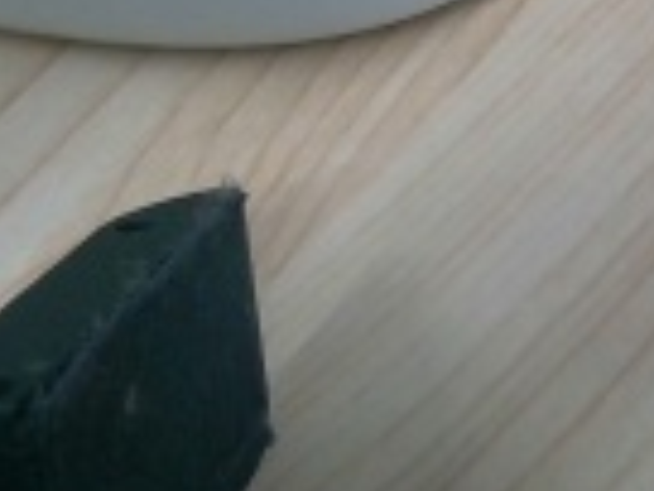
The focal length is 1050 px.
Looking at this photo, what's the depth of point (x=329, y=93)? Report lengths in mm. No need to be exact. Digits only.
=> 123
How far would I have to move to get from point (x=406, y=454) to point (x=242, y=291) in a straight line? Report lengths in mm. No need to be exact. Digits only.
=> 24
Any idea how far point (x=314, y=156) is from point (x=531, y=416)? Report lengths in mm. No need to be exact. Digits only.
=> 39
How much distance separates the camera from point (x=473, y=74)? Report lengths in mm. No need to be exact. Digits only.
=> 120
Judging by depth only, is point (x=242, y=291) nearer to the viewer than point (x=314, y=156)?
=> yes
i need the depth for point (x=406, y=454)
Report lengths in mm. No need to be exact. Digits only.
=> 102
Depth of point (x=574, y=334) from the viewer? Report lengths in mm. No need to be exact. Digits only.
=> 104
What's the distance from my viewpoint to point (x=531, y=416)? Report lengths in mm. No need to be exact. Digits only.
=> 101
